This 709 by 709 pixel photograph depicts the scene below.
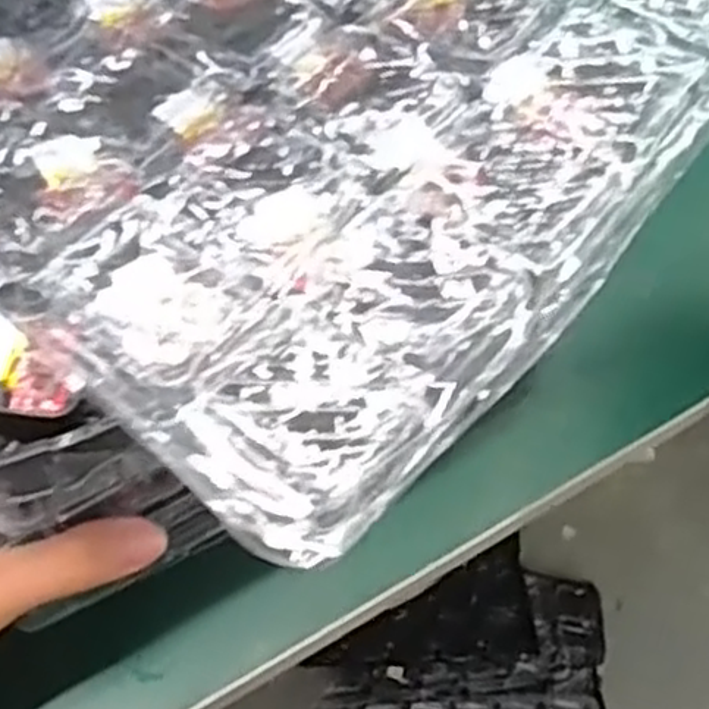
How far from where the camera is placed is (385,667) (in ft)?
3.508

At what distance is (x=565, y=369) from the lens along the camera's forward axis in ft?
1.680

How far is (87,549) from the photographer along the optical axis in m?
0.320

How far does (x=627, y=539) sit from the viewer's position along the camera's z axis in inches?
46.80

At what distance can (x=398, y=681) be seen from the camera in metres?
1.066

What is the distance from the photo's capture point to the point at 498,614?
110.6 centimetres

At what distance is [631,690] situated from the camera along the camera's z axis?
112.2 cm

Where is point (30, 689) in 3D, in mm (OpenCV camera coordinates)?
(-122, 126, 357)

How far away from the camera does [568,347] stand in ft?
1.686

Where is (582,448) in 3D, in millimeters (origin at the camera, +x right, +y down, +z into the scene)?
(107, 47, 493)

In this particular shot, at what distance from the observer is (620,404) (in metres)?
0.499
